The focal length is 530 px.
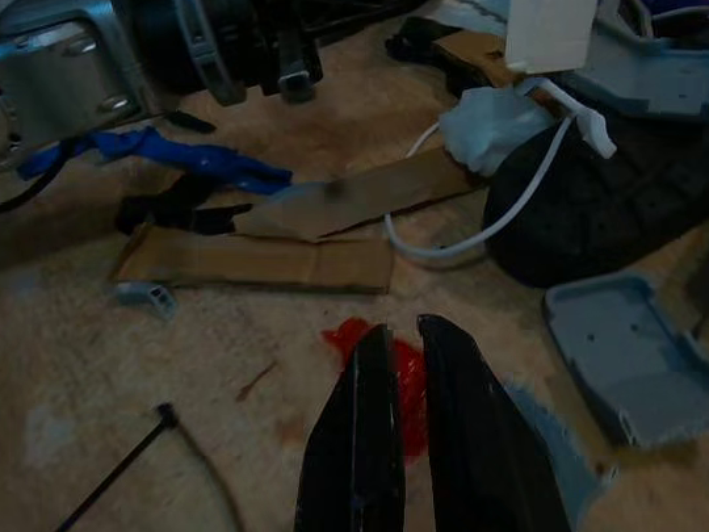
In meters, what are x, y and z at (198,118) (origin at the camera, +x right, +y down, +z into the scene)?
(-0.111, -0.106, 0.386)

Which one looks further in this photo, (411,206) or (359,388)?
(411,206)

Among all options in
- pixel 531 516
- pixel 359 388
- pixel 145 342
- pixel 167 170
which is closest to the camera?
pixel 531 516

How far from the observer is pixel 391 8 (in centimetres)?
21.1

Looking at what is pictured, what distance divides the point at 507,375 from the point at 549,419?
27 millimetres

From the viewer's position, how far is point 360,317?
25.0 centimetres

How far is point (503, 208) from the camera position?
24.0 cm

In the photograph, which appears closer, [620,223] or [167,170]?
[620,223]

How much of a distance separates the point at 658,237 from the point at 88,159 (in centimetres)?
35.8

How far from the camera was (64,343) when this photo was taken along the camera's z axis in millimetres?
272

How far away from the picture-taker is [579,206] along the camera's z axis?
0.756ft

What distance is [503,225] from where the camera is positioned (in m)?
0.227

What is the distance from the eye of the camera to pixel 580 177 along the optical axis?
9.34 inches

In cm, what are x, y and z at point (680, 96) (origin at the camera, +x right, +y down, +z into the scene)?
(15.4, -8.0, 24.8)

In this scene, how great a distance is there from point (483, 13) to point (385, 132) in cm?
13.0

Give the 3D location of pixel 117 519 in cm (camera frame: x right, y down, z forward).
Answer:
(-9.1, 9.7, 20.9)

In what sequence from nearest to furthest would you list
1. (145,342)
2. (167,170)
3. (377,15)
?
(377,15)
(145,342)
(167,170)

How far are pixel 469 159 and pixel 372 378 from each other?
213mm

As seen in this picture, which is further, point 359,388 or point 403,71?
point 403,71

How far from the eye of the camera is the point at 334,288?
0.856 ft

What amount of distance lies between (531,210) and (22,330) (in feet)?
0.858

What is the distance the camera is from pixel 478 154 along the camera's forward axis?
271 mm
